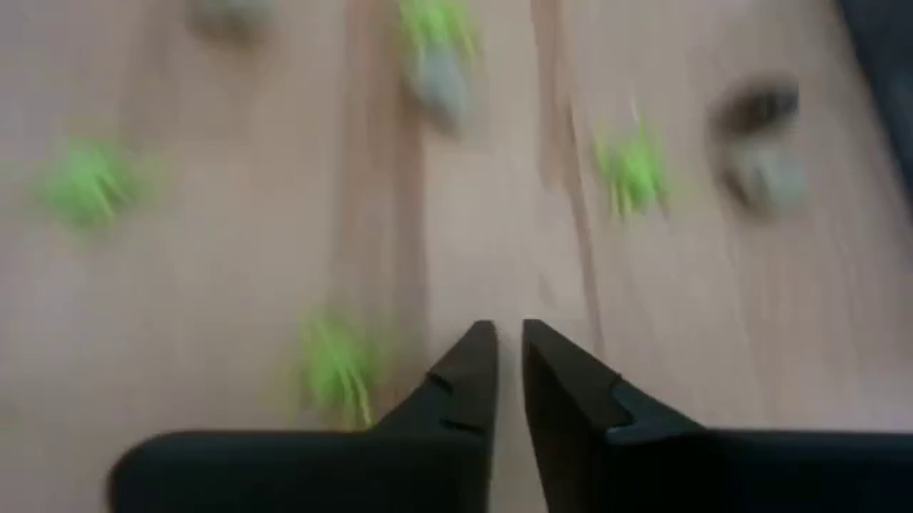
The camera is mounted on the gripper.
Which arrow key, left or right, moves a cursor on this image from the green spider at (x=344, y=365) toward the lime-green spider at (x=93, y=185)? left
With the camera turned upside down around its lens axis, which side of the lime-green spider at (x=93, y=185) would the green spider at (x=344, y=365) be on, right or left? left
